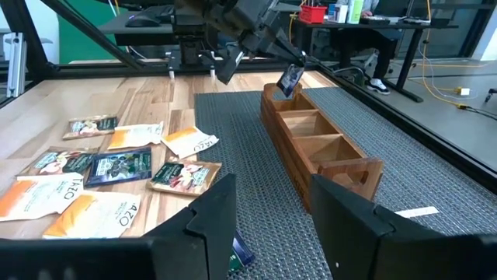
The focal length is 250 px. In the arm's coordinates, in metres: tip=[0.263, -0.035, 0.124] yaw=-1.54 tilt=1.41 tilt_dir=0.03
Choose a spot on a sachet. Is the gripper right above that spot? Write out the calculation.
Sachet: pixel (291, 78)
Going straight down, the gripper lands: below the picture
Offset right in the picture ≈ 0.051 m
Offset up in the picture ≈ 0.303 m
Picture right, in the arm's axes = (cos(yaw), sin(yaw)) = (cos(-1.54), sin(-1.54)) = (0.031, -1.000)
Picture up, in the arm's axes = (-sin(yaw), cos(yaw)) = (1.000, 0.031)
Move = offset right · picture right + offset up · picture up = 0.051 · (0.031, -1.000) + 0.303 · (1.000, 0.031) = (0.305, -0.042) m
Goal = tip + move = (0.263, -0.035) + (0.305, -0.042) = (0.568, -0.077) m
Distance to move = √(0.305² + (-0.042)²) = 0.308 m
Lined up (within 0.02 m)? 0.308 ≥ 0.02, so no
